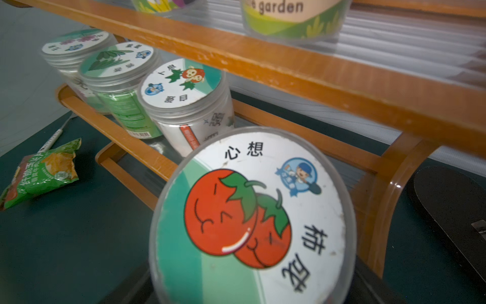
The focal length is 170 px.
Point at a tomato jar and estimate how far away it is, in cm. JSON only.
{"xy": [254, 226], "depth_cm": 6.1}
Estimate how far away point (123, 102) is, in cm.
18.5
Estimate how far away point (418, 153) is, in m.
0.145
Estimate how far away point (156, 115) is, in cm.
14.6
